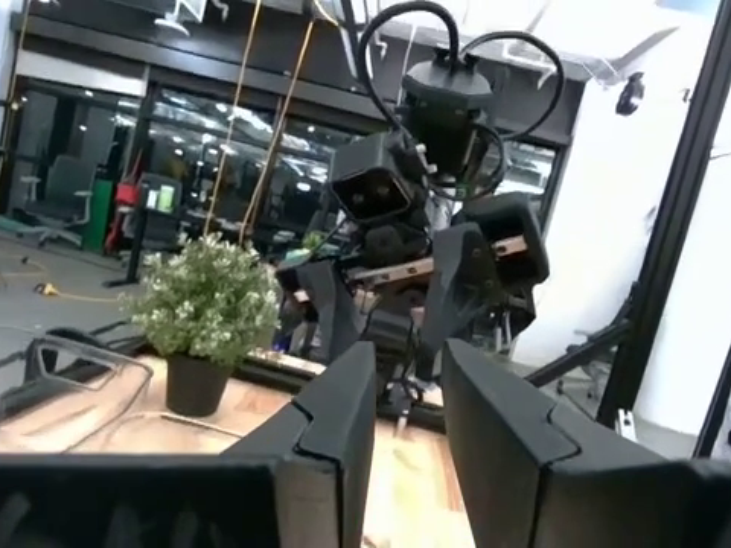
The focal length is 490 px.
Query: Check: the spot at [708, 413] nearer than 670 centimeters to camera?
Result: yes
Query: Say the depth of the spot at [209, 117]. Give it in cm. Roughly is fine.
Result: 509
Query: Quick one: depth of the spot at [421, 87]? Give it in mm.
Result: 350
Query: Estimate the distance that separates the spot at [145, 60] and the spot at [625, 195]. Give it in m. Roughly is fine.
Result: 4.87
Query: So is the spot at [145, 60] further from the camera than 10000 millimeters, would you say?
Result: no
